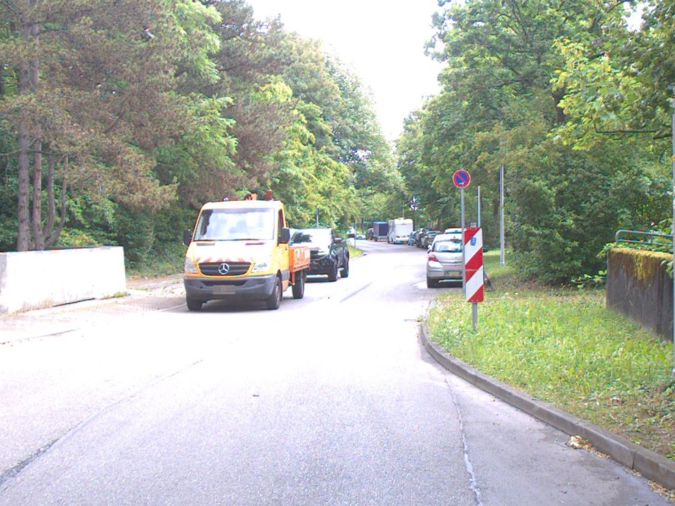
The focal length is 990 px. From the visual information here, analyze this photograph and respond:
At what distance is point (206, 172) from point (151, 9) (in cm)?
1640

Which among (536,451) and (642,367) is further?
(642,367)

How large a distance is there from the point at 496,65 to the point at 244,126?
15.0 meters

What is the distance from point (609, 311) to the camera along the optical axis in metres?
14.9

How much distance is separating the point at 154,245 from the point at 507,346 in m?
25.0

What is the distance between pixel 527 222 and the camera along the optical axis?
2397 centimetres

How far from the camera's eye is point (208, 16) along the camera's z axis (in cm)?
3176

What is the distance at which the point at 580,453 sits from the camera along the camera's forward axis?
6909 mm

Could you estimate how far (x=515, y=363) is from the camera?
10.9 metres

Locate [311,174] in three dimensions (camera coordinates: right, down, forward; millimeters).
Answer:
(-1407, -4035, 53648)

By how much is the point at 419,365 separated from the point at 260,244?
9.72m

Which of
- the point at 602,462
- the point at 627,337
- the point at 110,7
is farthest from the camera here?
the point at 110,7

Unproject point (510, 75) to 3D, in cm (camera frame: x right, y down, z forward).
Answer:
(509, -498, 2874)

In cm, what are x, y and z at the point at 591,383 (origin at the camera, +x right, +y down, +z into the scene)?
(241, 118, 929)

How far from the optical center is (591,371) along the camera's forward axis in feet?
33.0

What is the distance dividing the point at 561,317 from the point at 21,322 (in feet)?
29.3

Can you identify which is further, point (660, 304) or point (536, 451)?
point (660, 304)

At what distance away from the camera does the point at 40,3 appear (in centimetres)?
2529

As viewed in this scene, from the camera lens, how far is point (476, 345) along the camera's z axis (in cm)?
1106

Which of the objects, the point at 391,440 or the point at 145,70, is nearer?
the point at 391,440

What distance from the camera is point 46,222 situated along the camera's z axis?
28578 millimetres

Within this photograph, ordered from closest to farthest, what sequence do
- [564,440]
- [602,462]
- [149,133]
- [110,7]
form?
1. [602,462]
2. [564,440]
3. [110,7]
4. [149,133]

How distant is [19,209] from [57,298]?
999 centimetres
